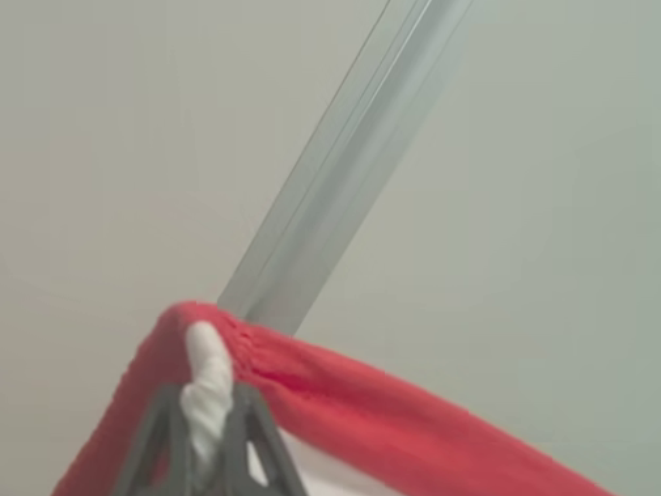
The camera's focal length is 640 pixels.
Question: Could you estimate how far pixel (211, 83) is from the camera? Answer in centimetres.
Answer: Depth: 38.6 cm.

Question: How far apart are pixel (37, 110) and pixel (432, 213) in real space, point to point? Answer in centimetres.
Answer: Roughly 29.4 cm in a straight line.

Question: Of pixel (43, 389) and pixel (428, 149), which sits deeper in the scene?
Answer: It's pixel (428, 149).

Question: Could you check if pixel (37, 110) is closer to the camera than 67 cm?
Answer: yes

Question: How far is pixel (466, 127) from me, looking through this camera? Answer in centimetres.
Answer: About 50.5 cm.

